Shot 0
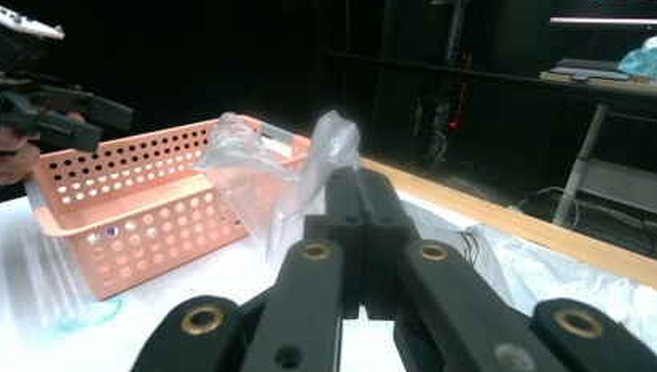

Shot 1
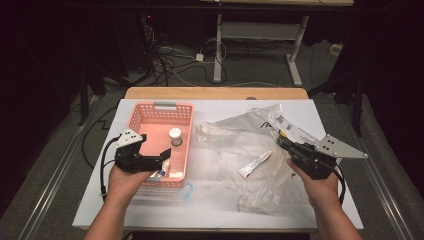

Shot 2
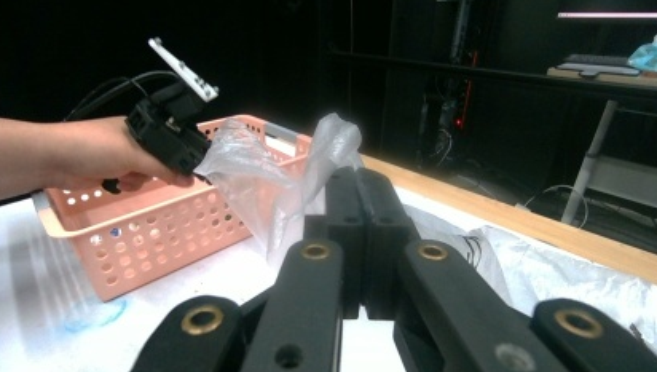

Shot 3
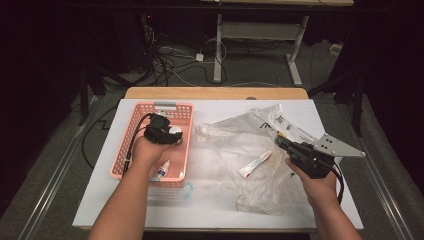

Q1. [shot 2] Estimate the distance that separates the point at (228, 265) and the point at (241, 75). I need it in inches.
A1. 45.1in.

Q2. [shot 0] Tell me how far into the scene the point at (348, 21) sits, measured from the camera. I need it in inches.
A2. 59.9in.

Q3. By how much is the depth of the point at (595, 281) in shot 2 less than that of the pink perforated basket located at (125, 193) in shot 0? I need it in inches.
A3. 8.9in.

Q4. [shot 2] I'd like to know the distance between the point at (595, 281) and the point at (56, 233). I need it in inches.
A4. 16.3in.

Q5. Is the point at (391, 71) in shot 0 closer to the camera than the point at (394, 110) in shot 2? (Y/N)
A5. Y.

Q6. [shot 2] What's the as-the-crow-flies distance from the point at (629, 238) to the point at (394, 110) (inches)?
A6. 45.8in.

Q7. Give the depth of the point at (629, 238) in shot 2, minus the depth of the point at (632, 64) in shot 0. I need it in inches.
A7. 18.4in.

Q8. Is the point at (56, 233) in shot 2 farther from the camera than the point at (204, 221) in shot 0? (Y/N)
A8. N.

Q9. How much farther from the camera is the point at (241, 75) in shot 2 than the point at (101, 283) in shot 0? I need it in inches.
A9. 41.3in.

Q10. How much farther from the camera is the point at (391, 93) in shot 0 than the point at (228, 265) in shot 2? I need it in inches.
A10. 51.8in.

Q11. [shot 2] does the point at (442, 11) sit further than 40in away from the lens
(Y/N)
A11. Y.

